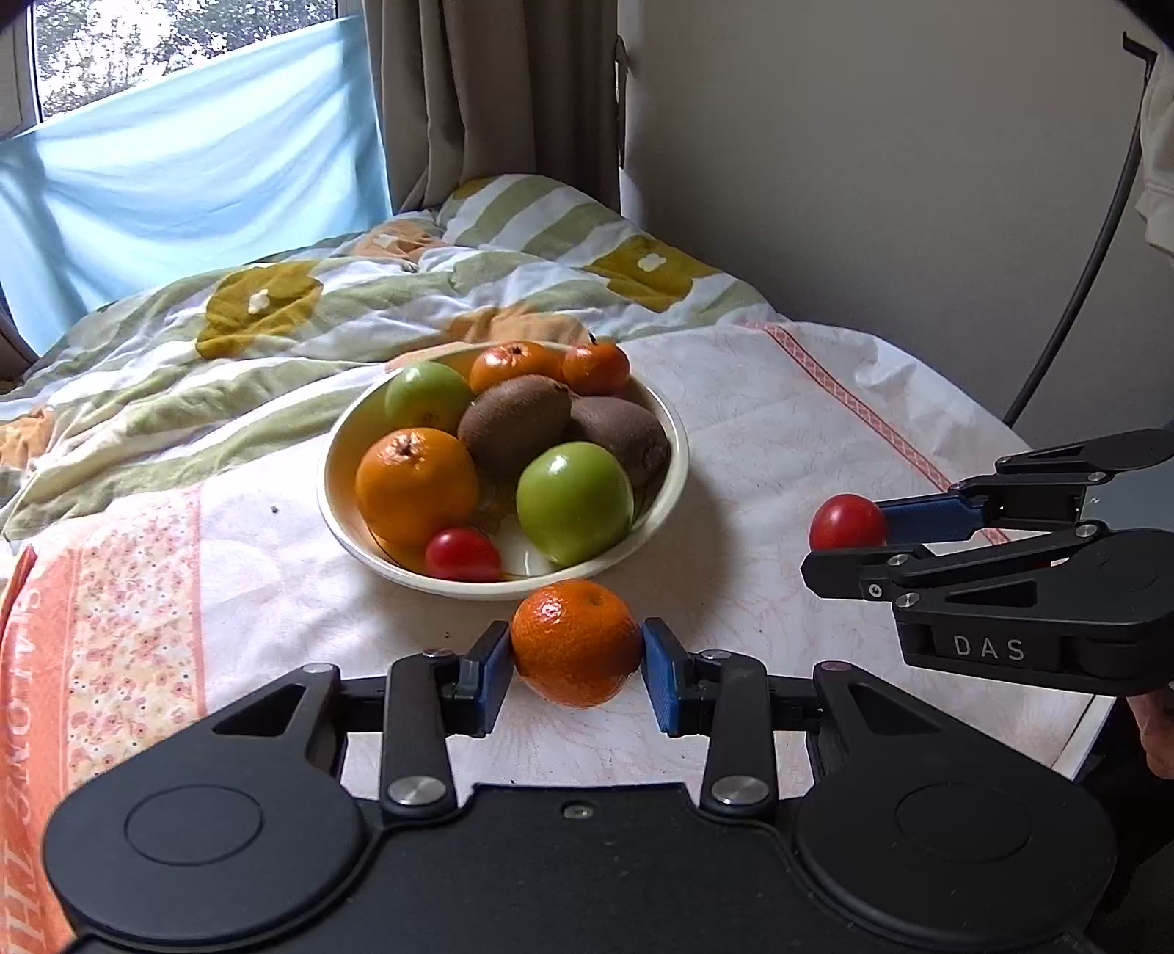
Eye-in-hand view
In centimetres, what is the displacement from the camera's optical center to the green apple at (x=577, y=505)? Use the axes x forward, y left, z up.
(23.5, 0.1, 0.2)

